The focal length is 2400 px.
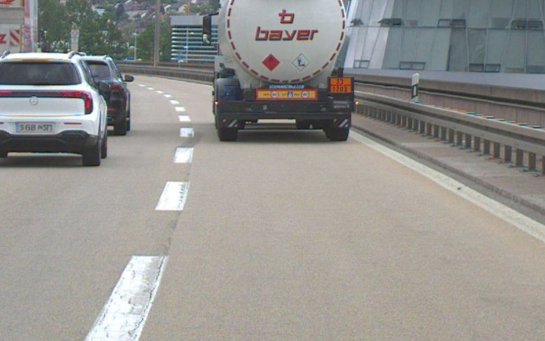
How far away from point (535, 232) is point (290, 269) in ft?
14.5

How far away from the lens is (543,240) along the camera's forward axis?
68.0ft

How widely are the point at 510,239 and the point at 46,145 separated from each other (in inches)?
554

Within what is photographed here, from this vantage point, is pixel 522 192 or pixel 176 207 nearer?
pixel 176 207

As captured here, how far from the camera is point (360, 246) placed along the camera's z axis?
19850 millimetres

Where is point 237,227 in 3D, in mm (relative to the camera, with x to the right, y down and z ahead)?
(-323, 521, 22005)

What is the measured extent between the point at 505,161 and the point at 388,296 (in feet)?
61.4

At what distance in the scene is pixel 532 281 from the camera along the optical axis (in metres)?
17.0

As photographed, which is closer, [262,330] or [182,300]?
[262,330]

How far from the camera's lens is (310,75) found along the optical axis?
146 ft

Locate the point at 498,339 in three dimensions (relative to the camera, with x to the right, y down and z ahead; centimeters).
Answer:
(126, 93, 1344)

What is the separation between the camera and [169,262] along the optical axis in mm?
18201

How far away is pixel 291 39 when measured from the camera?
145 ft

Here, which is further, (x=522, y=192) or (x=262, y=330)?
(x=522, y=192)

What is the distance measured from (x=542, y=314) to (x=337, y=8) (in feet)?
97.0

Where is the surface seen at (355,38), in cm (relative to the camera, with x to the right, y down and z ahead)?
(153, -242, 4413)

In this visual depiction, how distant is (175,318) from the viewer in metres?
14.5

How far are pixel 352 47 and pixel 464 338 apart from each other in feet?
101

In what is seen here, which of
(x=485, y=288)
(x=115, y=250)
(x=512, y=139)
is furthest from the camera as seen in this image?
(x=512, y=139)

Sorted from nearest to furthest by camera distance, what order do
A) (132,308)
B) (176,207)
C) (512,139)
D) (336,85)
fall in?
1. (132,308)
2. (176,207)
3. (512,139)
4. (336,85)

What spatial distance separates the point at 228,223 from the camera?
22.6 m

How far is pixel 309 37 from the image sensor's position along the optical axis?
145 feet

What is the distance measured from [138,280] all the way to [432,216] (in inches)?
291
